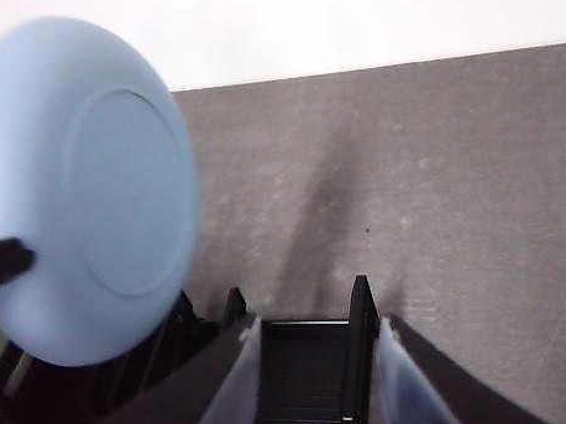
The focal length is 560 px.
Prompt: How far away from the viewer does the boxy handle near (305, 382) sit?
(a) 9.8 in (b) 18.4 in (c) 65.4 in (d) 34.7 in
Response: b

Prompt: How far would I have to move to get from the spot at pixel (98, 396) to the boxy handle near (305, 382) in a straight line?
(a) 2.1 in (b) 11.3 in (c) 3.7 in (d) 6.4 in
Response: d

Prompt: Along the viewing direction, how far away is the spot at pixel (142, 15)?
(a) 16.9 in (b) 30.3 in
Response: b

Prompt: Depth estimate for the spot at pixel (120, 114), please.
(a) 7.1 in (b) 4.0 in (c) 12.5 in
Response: c

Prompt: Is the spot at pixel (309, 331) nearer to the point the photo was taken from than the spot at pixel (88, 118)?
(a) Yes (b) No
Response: b

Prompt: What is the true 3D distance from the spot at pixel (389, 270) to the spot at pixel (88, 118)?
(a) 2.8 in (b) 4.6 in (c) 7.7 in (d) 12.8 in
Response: d

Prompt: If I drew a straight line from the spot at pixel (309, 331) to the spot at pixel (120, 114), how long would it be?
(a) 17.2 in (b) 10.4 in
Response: b

